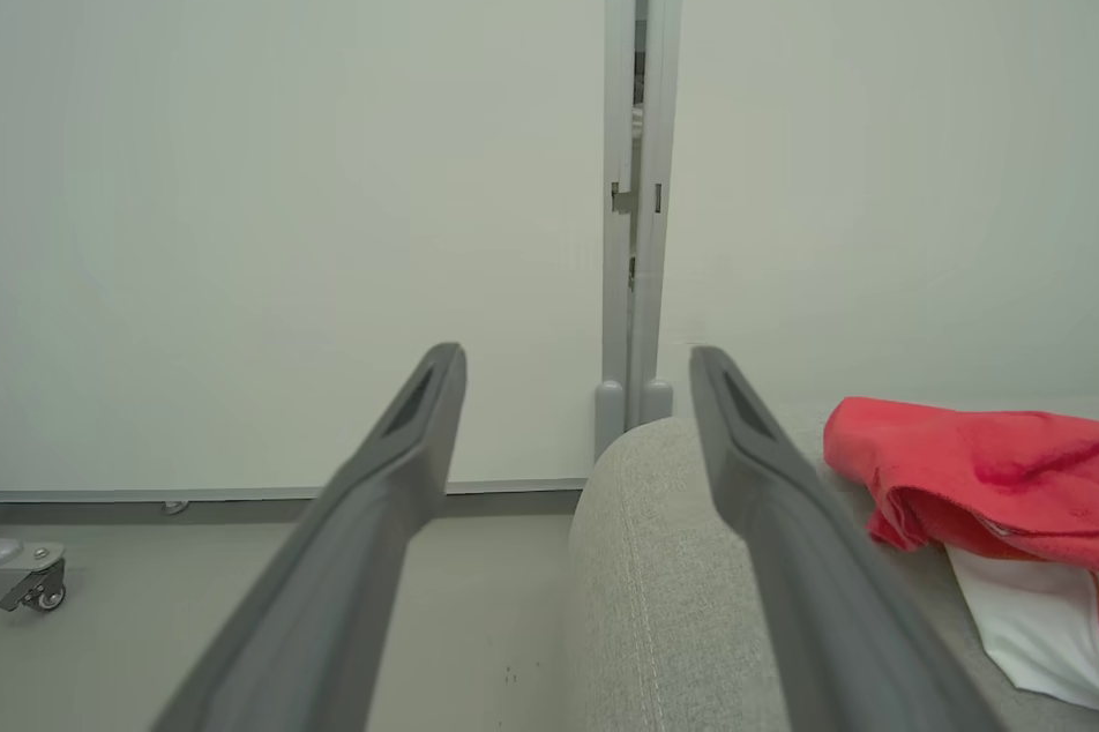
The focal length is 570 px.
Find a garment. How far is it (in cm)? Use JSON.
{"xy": [1073, 505], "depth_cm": 24.0}
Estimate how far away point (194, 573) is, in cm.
76.8
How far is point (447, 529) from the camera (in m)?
0.835
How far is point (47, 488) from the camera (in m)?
0.805
